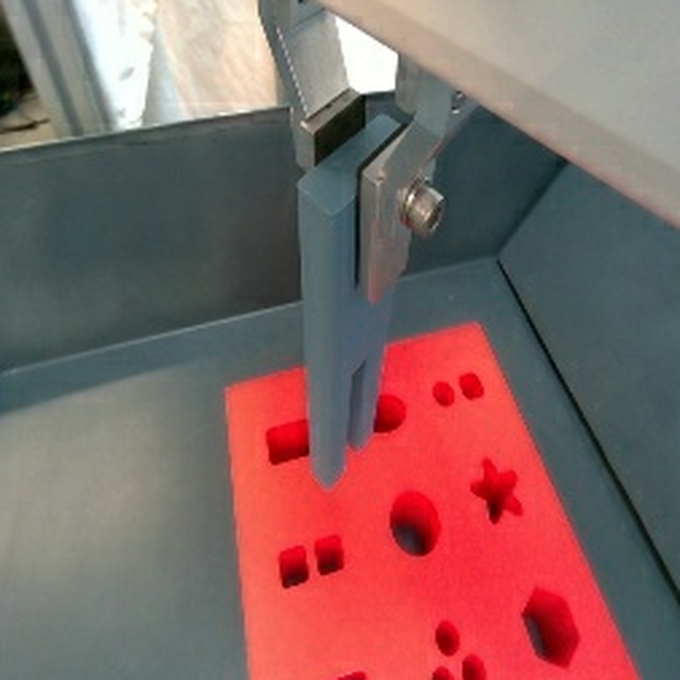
In the comparison between the spot at pixel x=348, y=512 and the spot at pixel x=404, y=385, the closer to the camera is the spot at pixel x=348, y=512.
Of the spot at pixel x=616, y=514 and the spot at pixel x=307, y=482, the shallower in depth is the spot at pixel x=307, y=482.
In camera coordinates, the spot at pixel x=52, y=412 has a depth of 15 inches.
In the real scene, the spot at pixel x=404, y=385 and the spot at pixel x=348, y=512 are separated by 4 inches, point to point.
Of the two, the spot at pixel x=192, y=533 and the spot at pixel x=541, y=428, the one nearest the camera is the spot at pixel x=192, y=533.
From the spot at pixel x=52, y=412 to the spot at pixel x=616, y=514 it is 20 inches.
The distance of the spot at pixel x=541, y=428 from the spot at pixel x=307, y=482 is about 9 inches.
